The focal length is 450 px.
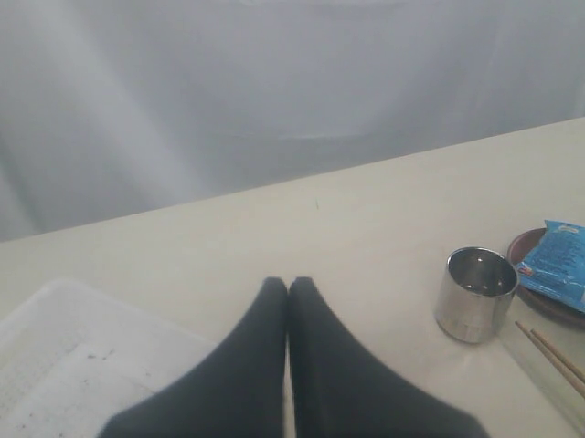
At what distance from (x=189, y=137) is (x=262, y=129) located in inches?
6.06

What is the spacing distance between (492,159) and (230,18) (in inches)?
20.13

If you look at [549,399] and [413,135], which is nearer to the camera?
[549,399]

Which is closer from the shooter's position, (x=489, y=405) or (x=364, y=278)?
(x=489, y=405)

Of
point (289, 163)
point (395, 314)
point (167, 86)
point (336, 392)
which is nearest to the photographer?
point (336, 392)

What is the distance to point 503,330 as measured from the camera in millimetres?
479

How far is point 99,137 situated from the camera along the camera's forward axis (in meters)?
0.845

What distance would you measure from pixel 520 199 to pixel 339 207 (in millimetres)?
259

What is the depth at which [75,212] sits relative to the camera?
0.920 meters

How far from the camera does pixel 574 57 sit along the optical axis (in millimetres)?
1035

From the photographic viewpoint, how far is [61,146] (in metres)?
0.832

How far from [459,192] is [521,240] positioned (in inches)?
4.94

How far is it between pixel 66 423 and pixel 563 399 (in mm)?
459

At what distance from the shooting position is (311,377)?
2.73 inches

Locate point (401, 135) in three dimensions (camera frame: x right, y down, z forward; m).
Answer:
(0.262, -0.150, 1.061)

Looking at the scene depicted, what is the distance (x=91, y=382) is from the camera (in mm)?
449

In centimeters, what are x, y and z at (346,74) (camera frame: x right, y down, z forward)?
(11.7, -26.0, 93.6)

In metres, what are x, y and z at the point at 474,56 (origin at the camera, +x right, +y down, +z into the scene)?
(0.397, -0.309, 0.978)

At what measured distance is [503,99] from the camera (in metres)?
1.062

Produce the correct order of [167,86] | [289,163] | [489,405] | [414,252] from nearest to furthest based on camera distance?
[489,405] → [414,252] → [167,86] → [289,163]

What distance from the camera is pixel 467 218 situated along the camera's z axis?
2.049ft

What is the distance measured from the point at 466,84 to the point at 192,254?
750mm

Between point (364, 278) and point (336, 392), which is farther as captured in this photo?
point (364, 278)
